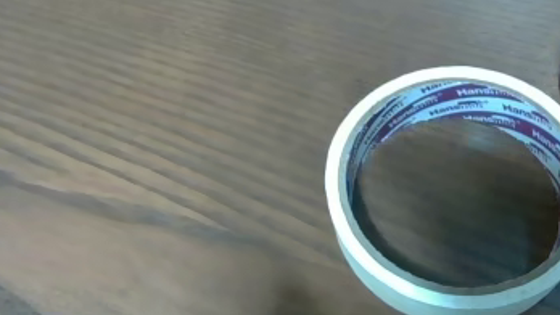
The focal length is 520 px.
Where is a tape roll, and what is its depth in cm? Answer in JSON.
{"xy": [433, 94], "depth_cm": 19.8}
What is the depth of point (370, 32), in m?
0.238
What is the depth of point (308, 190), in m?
0.203
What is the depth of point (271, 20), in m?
0.248
